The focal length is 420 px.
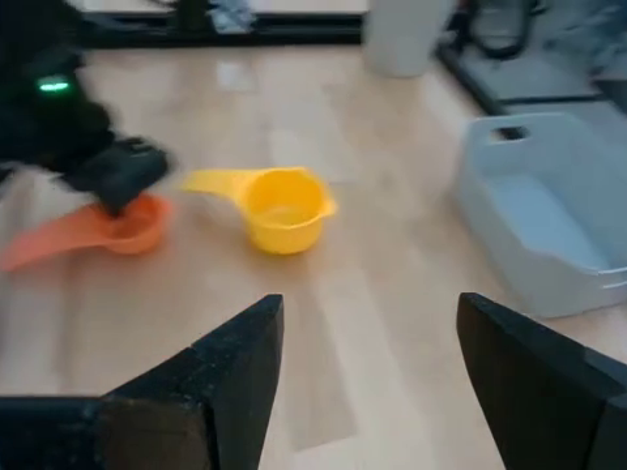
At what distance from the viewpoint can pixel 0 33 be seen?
0.787 feet

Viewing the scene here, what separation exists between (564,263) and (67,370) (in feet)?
1.204

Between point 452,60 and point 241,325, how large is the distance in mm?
662

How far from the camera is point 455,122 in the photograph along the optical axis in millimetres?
559

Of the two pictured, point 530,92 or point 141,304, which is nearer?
point 141,304

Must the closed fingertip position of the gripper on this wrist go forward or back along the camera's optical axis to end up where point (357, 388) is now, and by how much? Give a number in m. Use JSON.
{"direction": "forward", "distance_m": 0.202}

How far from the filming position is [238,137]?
19.20 inches

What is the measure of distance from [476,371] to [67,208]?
0.403 meters

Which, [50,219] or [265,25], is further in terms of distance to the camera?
[265,25]

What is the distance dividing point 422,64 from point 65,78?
484 mm

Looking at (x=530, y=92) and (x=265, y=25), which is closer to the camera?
(x=265, y=25)

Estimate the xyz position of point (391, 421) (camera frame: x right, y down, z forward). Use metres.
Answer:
(0.055, 0.132, 0.297)

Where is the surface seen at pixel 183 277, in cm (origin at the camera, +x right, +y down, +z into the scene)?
(-10.8, 3.6, 35.8)

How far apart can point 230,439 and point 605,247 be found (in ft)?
1.519

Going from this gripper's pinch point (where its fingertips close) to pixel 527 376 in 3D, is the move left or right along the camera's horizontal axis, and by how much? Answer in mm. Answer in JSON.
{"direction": "right", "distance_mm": 23}

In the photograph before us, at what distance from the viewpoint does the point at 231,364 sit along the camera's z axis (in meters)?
0.068

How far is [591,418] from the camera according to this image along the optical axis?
5.8 cm

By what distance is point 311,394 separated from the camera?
30.4 centimetres

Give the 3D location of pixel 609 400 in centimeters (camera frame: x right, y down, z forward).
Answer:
(4.0, 2.2, 5.5)

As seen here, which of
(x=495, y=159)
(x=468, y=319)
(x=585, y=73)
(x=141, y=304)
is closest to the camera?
(x=468, y=319)

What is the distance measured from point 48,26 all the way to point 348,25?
51.3cm

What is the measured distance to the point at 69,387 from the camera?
292 millimetres

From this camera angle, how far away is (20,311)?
0.325 meters

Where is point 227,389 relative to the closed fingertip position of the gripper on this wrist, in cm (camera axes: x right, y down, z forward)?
(-2.8, 0.4, -4.3)

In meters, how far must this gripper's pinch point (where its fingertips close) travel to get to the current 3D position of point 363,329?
0.243

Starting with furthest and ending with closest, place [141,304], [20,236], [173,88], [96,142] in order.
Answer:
1. [173,88]
2. [20,236]
3. [141,304]
4. [96,142]

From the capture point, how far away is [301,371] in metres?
0.315
